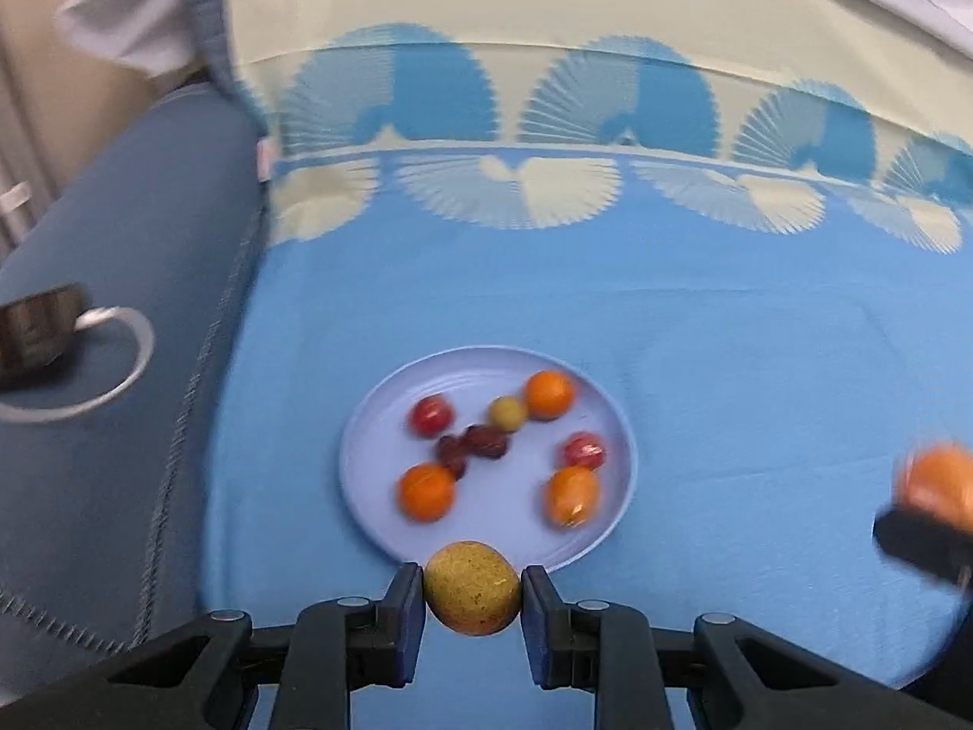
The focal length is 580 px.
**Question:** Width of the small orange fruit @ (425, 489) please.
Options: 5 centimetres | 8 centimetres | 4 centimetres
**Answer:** 4 centimetres

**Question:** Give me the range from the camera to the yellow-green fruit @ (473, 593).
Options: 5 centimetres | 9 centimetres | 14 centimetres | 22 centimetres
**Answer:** 14 centimetres

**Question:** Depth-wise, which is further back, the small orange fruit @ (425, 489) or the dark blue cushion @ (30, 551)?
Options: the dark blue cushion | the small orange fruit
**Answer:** the small orange fruit

